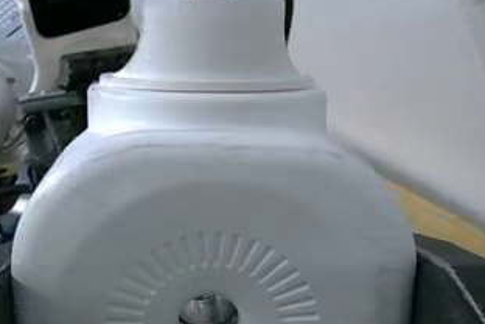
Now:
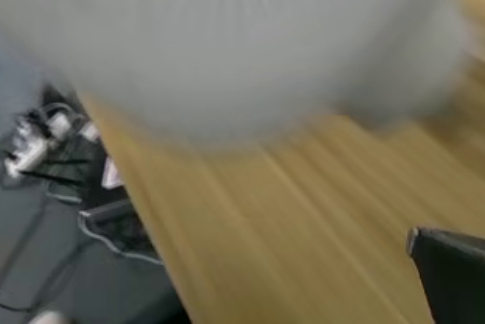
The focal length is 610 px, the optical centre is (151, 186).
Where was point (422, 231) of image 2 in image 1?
on the gripper
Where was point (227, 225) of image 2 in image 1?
out of view
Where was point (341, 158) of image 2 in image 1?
out of view
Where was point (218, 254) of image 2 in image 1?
out of view
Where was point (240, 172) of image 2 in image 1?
out of view
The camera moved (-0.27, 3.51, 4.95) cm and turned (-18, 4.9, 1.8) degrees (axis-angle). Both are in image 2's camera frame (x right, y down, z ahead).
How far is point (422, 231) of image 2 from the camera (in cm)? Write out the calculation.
Same point in image 1: it moves with the camera, so can't triangulate
Estimated depth ≈ 10.1 cm
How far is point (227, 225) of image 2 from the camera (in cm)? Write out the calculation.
Same point in image 1: out of view, so can't triangulate
Estimated depth ≈ 38.8 cm
